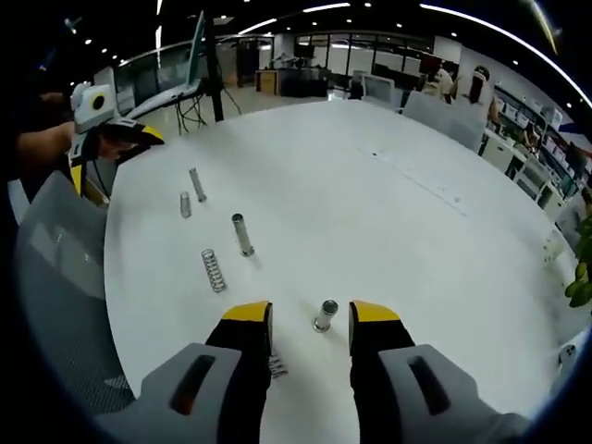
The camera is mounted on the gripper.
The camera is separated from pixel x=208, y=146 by 0.44 m.
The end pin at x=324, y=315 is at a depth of 0.14 m.
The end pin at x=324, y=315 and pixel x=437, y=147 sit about 0.70 m from each other.
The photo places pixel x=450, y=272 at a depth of 0.21 m.
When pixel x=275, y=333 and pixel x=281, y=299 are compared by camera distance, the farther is pixel x=281, y=299.
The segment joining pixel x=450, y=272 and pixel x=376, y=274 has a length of 0.12 m.
